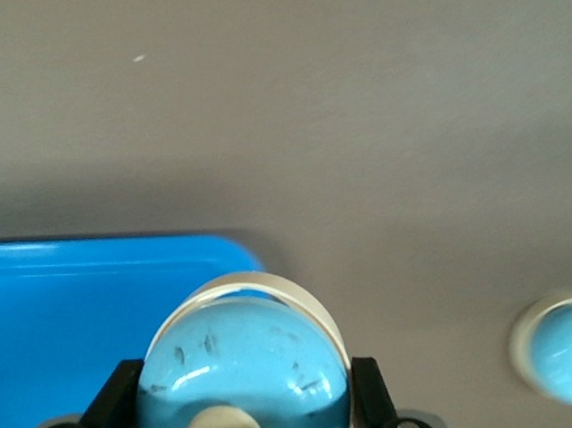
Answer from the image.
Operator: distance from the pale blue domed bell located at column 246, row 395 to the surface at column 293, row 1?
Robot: Approximately 23.7 centimetres.
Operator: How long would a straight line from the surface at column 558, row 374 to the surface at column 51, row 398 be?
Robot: I get 29.9 centimetres.
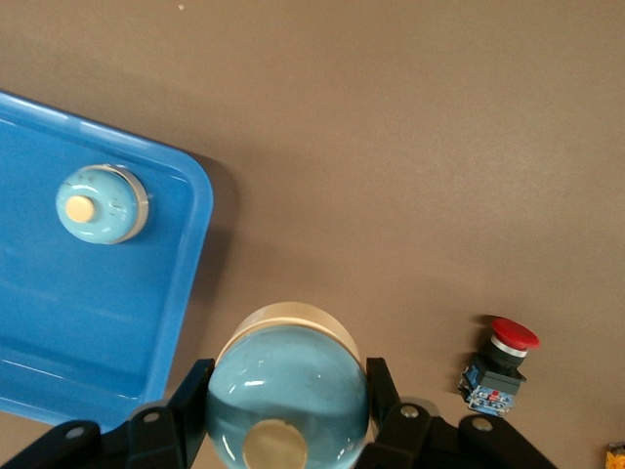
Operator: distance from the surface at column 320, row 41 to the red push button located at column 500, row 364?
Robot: Approximately 29.7 centimetres.
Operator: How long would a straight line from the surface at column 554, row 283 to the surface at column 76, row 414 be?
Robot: I get 43.0 centimetres.
